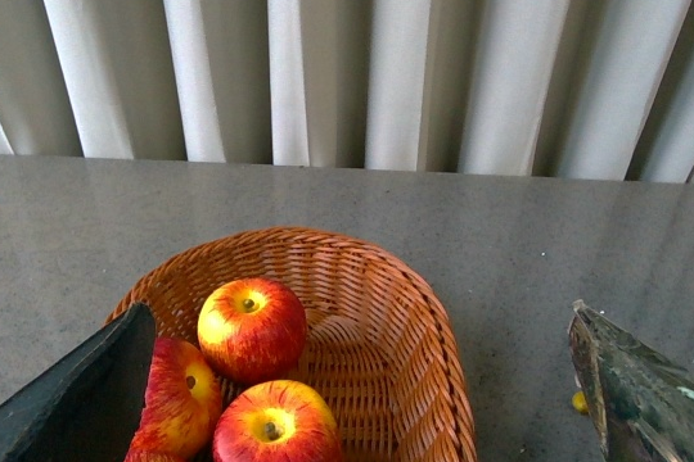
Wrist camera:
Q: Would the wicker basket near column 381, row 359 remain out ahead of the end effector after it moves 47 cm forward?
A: no
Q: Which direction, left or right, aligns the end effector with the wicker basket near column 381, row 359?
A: For the wicker basket near column 381, row 359, it's right.
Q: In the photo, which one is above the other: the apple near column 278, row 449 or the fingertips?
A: In the photo, the fingertips are above the apple near column 278, row 449.
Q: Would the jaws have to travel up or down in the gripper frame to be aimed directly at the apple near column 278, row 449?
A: In the gripper's frame, pointing straight at the apple near column 278, row 449 requires the gripper to move down.
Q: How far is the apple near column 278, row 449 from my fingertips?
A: The apple near column 278, row 449 is 18.3 cm away.
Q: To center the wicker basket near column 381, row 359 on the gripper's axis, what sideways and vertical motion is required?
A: Go 4.5 cm to the right and 22.0 cm down.
